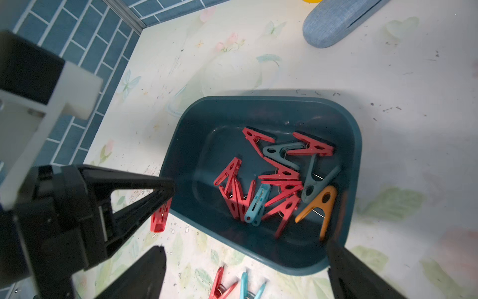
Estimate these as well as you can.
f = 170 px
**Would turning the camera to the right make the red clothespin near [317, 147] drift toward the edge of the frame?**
no

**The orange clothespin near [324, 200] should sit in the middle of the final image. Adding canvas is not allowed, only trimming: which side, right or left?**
left

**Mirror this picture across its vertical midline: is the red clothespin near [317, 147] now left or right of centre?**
left

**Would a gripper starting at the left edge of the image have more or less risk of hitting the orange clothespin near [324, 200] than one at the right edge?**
less

